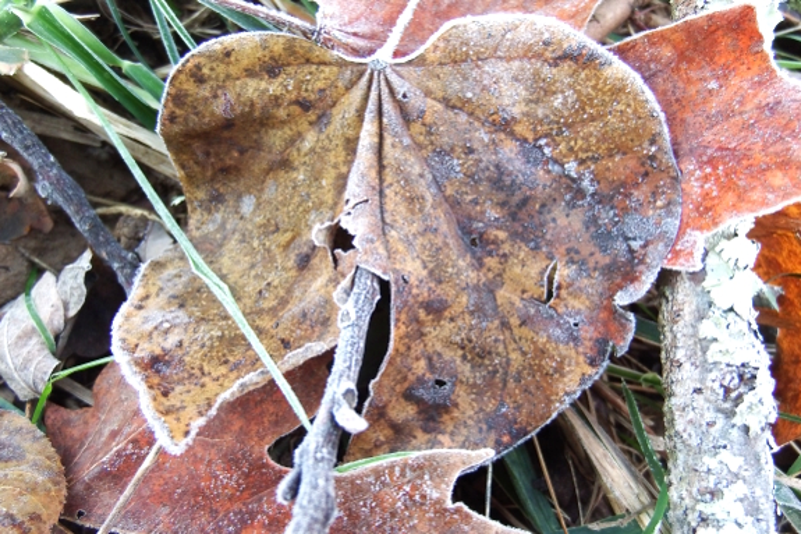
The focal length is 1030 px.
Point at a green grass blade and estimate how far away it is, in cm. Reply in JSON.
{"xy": [198, 260], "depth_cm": 18.1}
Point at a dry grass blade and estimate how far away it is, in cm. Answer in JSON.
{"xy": [85, 116], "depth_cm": 20.6}
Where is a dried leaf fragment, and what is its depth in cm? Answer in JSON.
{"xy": [424, 208], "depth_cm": 17.9}
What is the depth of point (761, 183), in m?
0.174
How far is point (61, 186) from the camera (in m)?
0.205
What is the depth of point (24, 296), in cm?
21.5
